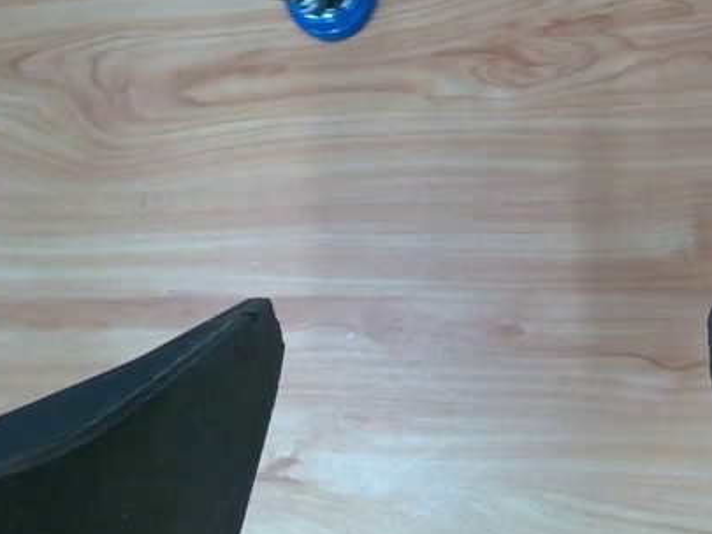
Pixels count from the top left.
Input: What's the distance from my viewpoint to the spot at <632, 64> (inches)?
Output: Around 10.2 in.
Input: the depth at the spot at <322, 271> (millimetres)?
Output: 306 mm, roughly.
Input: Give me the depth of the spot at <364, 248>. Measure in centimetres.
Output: Looks like 30.0 cm.
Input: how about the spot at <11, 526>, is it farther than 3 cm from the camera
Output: Yep
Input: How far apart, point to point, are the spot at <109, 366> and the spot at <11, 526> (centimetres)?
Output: Somewhere around 27.9 cm.
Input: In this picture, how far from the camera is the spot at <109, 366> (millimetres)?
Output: I'd say 345 mm.
